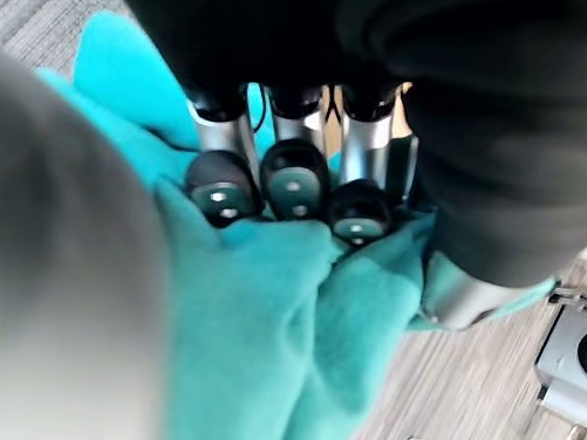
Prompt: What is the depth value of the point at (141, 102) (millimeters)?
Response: approx. 166 mm

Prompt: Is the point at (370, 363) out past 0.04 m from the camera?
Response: yes

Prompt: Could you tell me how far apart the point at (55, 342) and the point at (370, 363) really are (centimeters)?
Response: approx. 7.6 cm

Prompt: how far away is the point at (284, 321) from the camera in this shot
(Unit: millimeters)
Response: approx. 94 mm

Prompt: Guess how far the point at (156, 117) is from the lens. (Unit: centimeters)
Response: approx. 16.7 cm

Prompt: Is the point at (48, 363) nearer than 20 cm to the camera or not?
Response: yes

